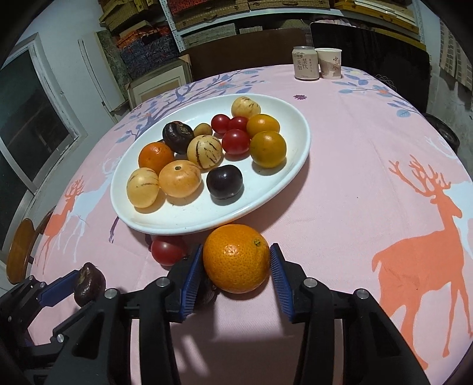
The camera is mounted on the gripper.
Stretching a string straight from the camera to each, which of the dark fruit at pixel (225,179) or the yellow fruit at pixel (235,257) needs more string? Answer: The dark fruit.
If you crop this photo a little at a time from the bottom edge, which of the yellow fruit at pixel (235,257) or the red tomato at pixel (235,141) gets cut off first? Answer: The yellow fruit.
